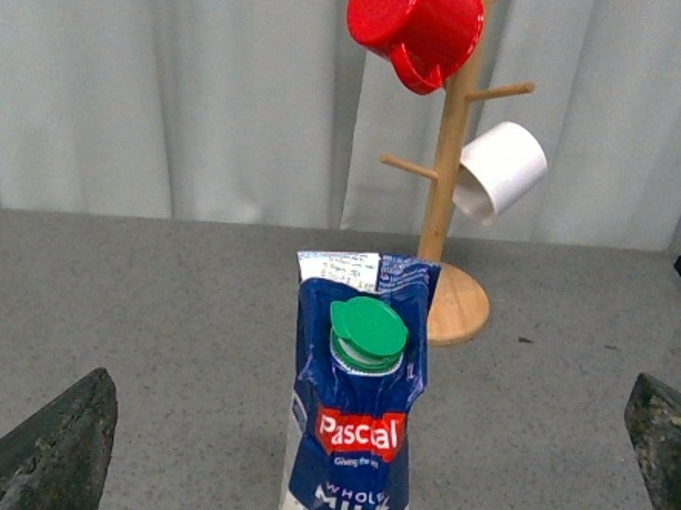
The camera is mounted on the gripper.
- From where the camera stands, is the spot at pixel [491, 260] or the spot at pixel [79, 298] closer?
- The spot at pixel [79, 298] is closer to the camera.
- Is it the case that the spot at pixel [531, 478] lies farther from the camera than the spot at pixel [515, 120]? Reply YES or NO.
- NO
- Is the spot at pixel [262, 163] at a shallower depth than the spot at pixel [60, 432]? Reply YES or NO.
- NO
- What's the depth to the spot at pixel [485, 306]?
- 23.4 in.
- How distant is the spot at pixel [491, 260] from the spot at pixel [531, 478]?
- Close to 11.8 in.
